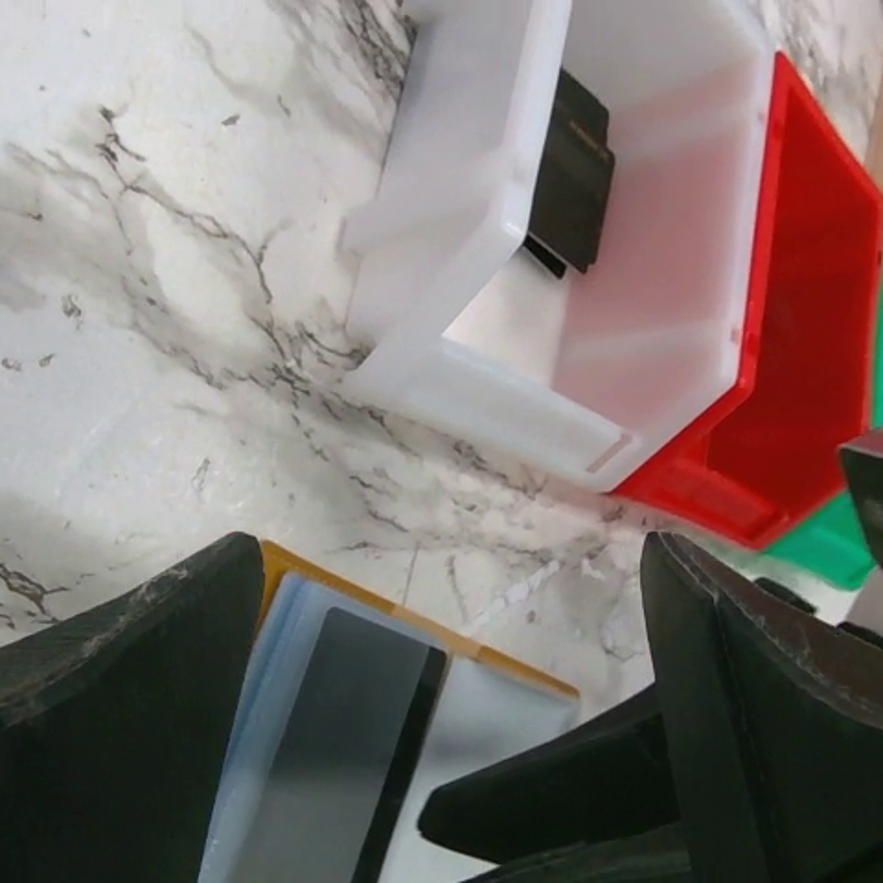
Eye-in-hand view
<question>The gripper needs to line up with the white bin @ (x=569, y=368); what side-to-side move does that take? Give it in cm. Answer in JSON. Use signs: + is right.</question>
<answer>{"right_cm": 4.0}</answer>
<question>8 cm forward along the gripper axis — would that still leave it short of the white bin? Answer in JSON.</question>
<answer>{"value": true}</answer>
